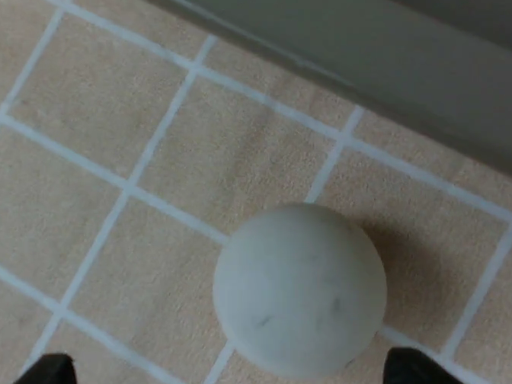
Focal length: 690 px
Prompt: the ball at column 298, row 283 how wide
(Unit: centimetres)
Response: The span of the ball at column 298, row 283 from edge to edge is 3.8 centimetres.

